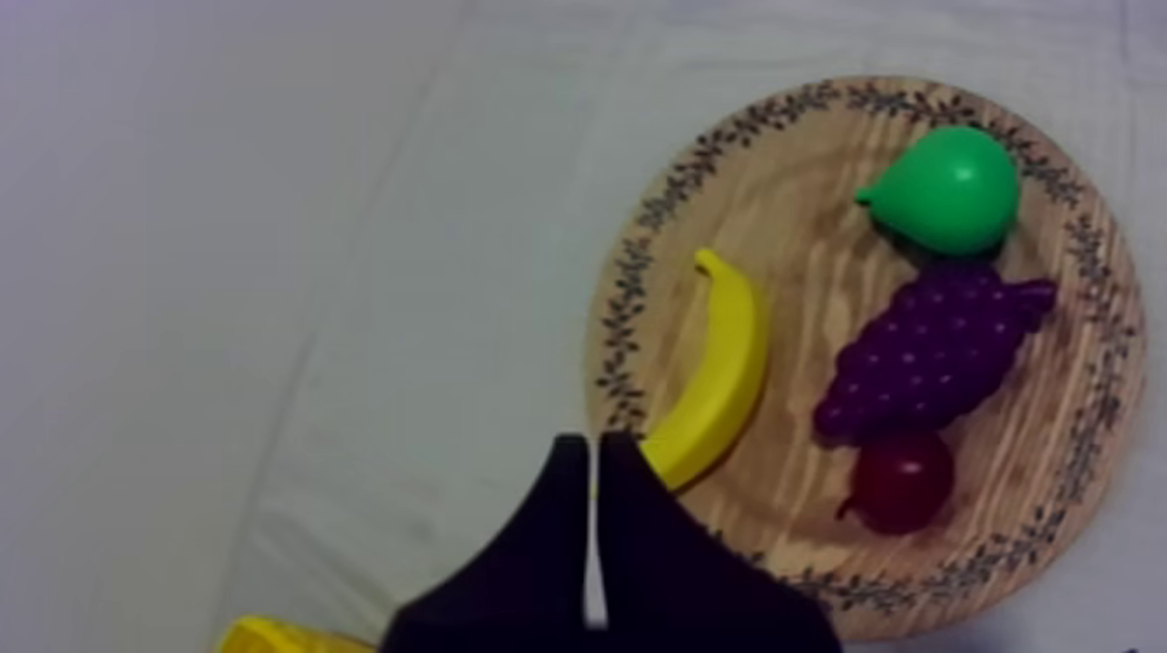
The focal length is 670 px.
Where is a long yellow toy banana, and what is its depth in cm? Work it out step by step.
Location: (690, 438)
Endpoints: (681, 484), (742, 274)
Apparent span = sqrt((742 - 681)^2 + (484 - 274)^2) = 219 px
True span ≈ 12.3 cm
Depth = focal length * true span / apparent span = 670 * 12.3 / 219 = 37.6 cm
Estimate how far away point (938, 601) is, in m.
0.284
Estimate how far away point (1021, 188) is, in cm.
31.9
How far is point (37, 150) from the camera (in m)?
0.340
